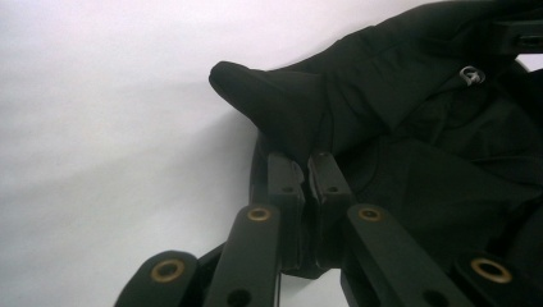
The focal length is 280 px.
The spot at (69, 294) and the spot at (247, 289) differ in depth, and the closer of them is the spot at (247, 289).
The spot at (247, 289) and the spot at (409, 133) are 19 centimetres apart.
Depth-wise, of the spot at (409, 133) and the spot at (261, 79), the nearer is the spot at (261, 79).
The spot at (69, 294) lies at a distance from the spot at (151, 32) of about 15 centimetres.
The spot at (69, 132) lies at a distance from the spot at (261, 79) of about 10 centimetres.
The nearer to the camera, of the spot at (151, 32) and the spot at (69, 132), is the spot at (69, 132).
